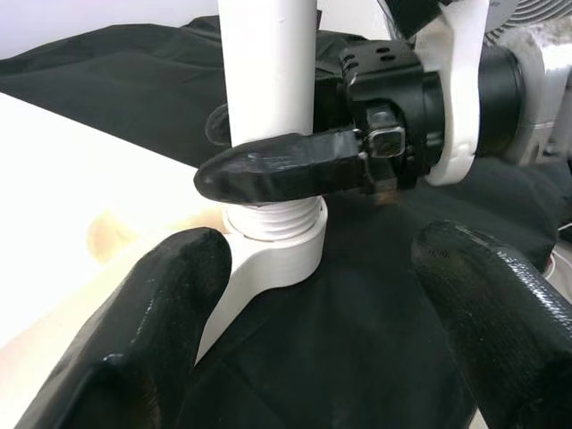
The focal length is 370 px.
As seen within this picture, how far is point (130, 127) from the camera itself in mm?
300

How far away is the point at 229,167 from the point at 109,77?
30.6 cm

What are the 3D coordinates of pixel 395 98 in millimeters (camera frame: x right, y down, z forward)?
(38, -40, 128)

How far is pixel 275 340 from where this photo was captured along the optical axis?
0.181 m

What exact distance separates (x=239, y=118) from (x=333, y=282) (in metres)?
0.107

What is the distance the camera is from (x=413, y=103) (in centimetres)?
12.7

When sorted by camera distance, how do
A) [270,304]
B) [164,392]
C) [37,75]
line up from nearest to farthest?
[164,392] → [270,304] → [37,75]

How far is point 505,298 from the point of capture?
0.212ft

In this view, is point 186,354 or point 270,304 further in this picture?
point 270,304

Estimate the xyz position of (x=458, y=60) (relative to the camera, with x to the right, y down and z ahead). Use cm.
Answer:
(5.8, -5.1, 12.2)

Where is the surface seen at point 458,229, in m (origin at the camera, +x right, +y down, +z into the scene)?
(0.040, 0.004, 0.084)

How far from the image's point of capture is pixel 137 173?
218 millimetres

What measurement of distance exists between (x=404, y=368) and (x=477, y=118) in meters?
0.114

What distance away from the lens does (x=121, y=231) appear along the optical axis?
19.1 cm

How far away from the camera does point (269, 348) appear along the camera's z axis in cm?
17.7

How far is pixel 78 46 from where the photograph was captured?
421 mm

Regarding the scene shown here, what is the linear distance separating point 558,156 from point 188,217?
6.66 inches

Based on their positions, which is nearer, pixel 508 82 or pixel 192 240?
pixel 192 240

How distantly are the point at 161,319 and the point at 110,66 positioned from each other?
40.6 cm

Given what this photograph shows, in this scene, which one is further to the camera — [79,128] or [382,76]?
[79,128]

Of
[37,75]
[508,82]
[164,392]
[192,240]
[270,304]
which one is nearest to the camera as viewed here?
[164,392]

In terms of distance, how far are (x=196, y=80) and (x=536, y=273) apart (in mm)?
362

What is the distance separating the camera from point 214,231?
96 mm
